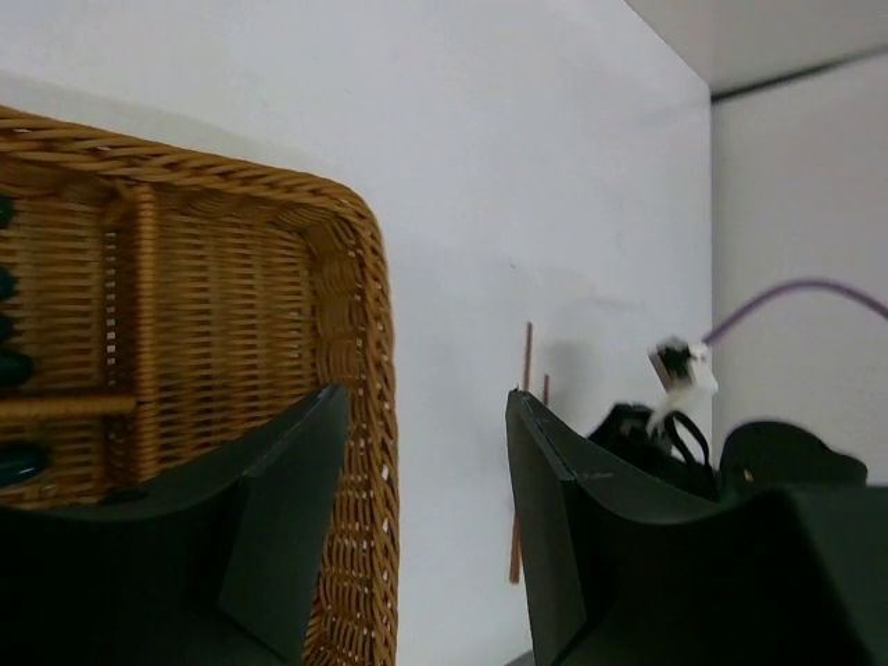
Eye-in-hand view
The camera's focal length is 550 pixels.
**Relative to the gripper, how far over to the left or right is the wicker tray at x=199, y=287?**
Left 12.3 centimeters.

**The wicker tray: still ahead of the fingertips after they advance 30 centimeters in the direction they face?**
No.

